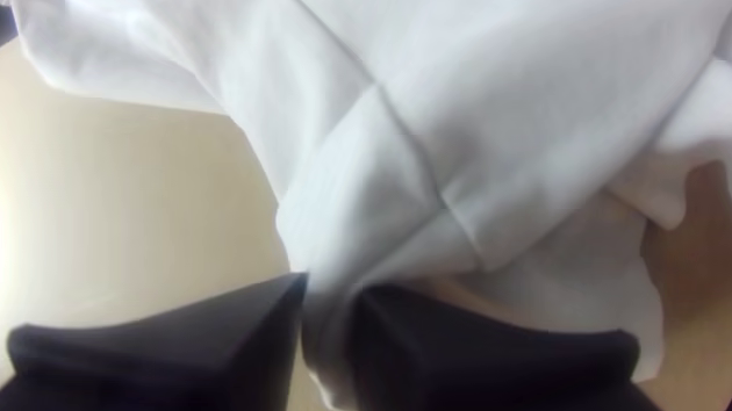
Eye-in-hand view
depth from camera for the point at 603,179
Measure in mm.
113 millimeters
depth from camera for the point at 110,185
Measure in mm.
194 millimeters
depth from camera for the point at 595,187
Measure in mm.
114 millimeters
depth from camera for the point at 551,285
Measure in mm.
119 millimeters
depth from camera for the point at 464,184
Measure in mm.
118 millimeters
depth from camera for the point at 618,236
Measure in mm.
117 millimeters
